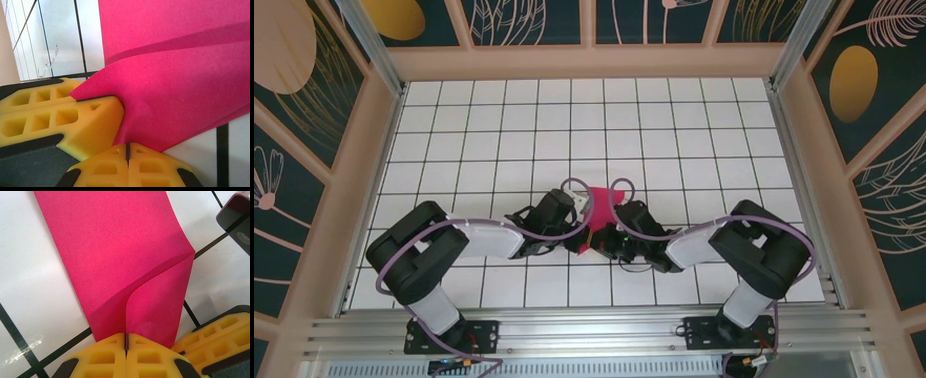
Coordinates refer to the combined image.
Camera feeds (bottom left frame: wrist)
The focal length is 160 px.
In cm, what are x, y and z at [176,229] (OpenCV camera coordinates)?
(4.3, -4.6, 12.6)

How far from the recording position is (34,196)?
0.307ft

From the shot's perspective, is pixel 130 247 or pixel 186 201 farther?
pixel 186 201

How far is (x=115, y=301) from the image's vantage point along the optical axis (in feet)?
0.320

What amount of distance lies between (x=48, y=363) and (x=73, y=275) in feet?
0.164

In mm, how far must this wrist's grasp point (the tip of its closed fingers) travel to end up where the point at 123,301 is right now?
25

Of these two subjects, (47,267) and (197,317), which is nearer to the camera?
(47,267)

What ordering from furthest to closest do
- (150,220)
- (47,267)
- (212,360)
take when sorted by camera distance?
(150,220)
(47,267)
(212,360)

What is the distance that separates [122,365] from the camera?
6.1 cm

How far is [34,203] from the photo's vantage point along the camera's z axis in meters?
0.093

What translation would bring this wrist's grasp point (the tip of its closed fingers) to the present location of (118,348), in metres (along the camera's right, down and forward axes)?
(-0.004, -0.004, -0.022)

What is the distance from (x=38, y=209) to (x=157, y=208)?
86mm

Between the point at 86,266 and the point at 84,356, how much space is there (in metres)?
0.052

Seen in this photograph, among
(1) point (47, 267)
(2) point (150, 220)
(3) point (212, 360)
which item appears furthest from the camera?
(2) point (150, 220)

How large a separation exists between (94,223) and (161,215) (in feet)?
0.185

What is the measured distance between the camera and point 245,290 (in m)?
0.144

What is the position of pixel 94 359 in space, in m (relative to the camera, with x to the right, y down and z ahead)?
(-0.014, 0.035, 0.072)

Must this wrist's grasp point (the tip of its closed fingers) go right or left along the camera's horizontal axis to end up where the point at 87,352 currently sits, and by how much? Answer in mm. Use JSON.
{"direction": "left", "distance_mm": 18}

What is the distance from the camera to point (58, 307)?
0.088 metres

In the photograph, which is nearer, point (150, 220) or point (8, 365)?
point (8, 365)

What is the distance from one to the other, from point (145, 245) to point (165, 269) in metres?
0.023

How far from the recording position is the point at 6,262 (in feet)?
0.271

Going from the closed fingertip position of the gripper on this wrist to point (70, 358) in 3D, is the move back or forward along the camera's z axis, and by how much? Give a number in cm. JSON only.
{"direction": "back", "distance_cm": 2.9}

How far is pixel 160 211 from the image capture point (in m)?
0.123

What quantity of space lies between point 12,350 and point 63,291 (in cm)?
3.8

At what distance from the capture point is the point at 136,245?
110 mm

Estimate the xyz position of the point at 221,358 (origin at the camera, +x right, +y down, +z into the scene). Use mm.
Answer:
(42, 32, 66)
